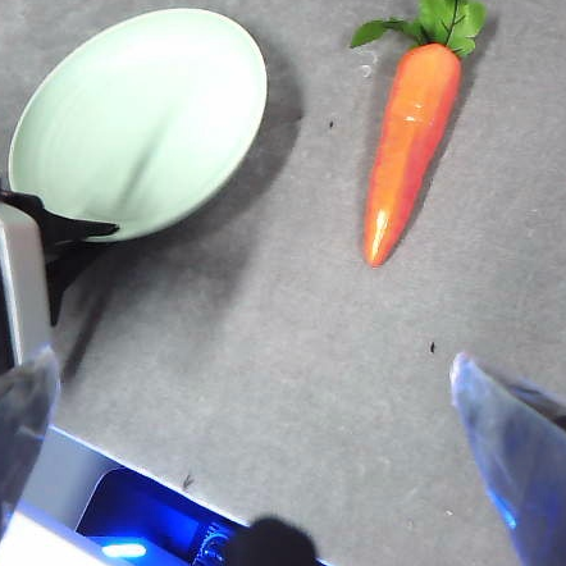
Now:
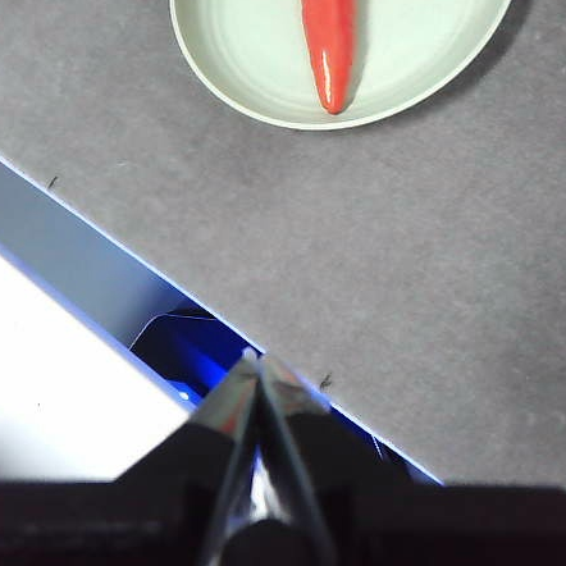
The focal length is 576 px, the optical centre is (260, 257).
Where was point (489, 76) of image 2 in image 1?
[275, 190]
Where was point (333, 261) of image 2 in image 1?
[179, 369]
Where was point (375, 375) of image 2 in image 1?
[228, 463]
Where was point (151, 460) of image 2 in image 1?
on the gripper
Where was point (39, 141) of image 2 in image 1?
out of view
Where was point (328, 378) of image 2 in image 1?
[189, 477]
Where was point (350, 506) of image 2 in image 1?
on the gripper
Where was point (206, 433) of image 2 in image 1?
on the gripper
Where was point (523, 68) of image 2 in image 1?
[298, 180]
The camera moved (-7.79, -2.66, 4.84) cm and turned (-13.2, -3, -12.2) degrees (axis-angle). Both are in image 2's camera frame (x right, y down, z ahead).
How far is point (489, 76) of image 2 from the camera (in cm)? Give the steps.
In image 1: (275, 190)
Lens distortion: small
With the camera's turn undone = (275, 190) rotated by (13.2, 3, 12.2) degrees = (336, 58)
Disparity in x = 336 - 489 = -153 px
Pixels from centre = 336 - 260 = 76 px
Depth = (focal length * move right - pixels from centre * move ahead) / disparity = (576 * (-7.79) - 76 * 4.84) / (-153) = (-4487.04 - 367.84) / (-153) = -4854.88 / (-153) = 31.7 cm
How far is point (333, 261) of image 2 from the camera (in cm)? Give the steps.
In image 1: (179, 369)
Lens distortion: small
With the camera's turn undone = (179, 369) rotated by (13.2, 3, 12.2) degrees = (203, 220)
Disparity in x = 203 - 333 = -130 px
Pixels from centre = 203 - 260 = -57 px
Depth = (focal length * move right - pixels from centre * move ahead) / disparity = (576 * (-7.79) - (-57) * 4.84) / (-130) = (-4487.04 - (-275.88)) / (-130) = -4211.16 / (-130) = 32.4 cm
